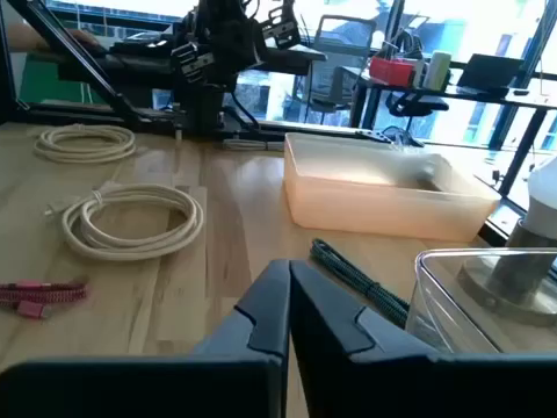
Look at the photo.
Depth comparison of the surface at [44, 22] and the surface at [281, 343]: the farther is the surface at [44, 22].
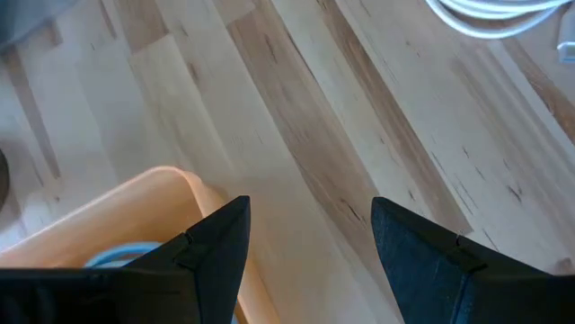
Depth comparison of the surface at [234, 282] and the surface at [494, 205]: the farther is the surface at [494, 205].
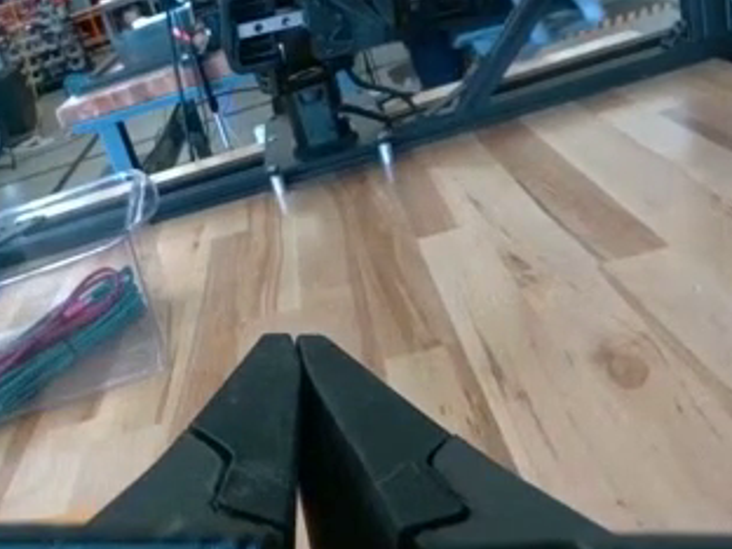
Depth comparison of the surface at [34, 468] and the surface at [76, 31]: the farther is the surface at [76, 31].
